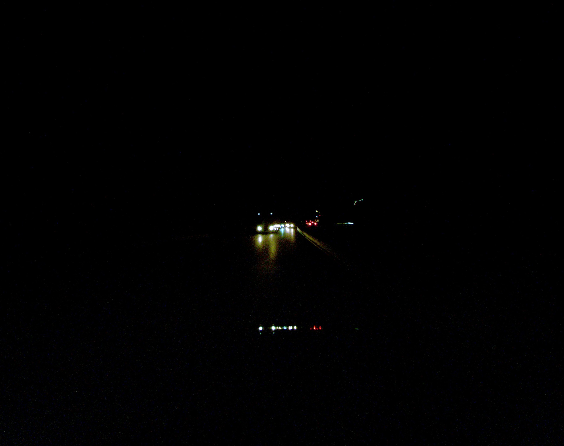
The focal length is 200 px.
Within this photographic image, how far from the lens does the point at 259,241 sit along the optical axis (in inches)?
709

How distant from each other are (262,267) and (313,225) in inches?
1778

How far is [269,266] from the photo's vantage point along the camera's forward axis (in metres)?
7.56

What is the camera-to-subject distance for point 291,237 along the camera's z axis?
74.5 ft

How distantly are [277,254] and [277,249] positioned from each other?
7.21 ft

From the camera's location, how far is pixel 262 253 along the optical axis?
10.8m

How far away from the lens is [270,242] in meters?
16.9

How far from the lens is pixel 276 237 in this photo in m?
22.5

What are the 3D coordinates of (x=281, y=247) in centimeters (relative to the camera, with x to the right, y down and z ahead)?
(-11, 147, 1333)

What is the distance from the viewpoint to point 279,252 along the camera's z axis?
11.3m

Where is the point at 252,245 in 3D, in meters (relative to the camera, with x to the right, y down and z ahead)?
(-2.41, 1.55, 15.48)

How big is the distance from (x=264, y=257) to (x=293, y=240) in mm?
9315

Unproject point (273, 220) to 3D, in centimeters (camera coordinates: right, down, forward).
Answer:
(-148, -75, 3134)

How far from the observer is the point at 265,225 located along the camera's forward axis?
31.0 meters

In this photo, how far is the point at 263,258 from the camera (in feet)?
31.0

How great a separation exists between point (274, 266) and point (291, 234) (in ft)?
67.7
